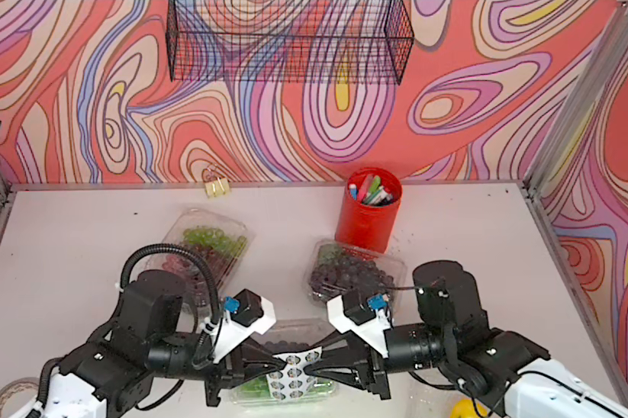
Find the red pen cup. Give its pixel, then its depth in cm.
(371, 202), 105.9 cm
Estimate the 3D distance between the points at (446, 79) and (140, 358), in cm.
80.1
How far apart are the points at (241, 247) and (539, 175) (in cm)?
68.2
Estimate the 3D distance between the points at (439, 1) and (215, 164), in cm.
53.5
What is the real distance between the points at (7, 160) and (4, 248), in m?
0.206
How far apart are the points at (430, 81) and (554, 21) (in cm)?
22.2
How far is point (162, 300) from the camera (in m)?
0.609
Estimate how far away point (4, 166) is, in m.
1.215
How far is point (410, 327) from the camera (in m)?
0.681
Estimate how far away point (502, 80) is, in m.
1.086
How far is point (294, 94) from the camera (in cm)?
110.4
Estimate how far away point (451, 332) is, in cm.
62.1
